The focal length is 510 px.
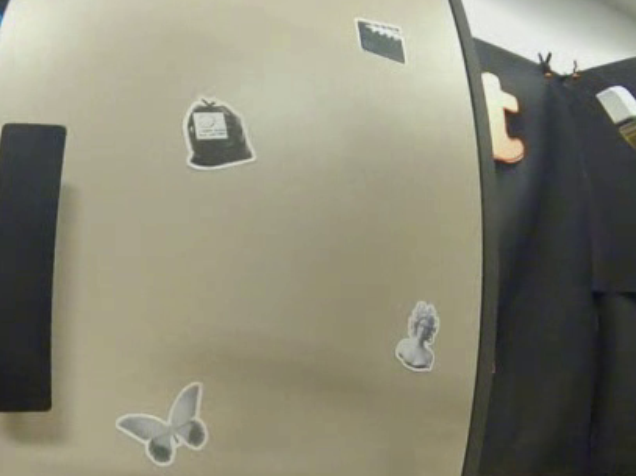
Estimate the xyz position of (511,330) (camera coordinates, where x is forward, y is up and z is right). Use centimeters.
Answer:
(97.2, -19.2, 40.7)

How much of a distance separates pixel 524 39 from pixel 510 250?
28.16 inches

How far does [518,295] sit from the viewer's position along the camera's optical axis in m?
0.993

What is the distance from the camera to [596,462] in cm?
97.1

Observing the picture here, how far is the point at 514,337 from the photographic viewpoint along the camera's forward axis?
3.191ft

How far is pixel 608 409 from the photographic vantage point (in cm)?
99.1

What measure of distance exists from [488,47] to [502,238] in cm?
56.3

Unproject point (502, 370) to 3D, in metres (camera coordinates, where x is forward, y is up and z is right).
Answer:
(0.948, -0.284, 0.387)

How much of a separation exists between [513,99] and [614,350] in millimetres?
697

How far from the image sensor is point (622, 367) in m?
0.987

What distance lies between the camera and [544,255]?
104.1 cm

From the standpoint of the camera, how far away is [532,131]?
43.56 inches

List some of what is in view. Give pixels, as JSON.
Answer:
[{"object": "black vertical handle", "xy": [21, 269]}, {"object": "beige cabinet door", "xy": [241, 312]}]

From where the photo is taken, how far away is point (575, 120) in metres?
1.191

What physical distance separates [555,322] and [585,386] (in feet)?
0.685
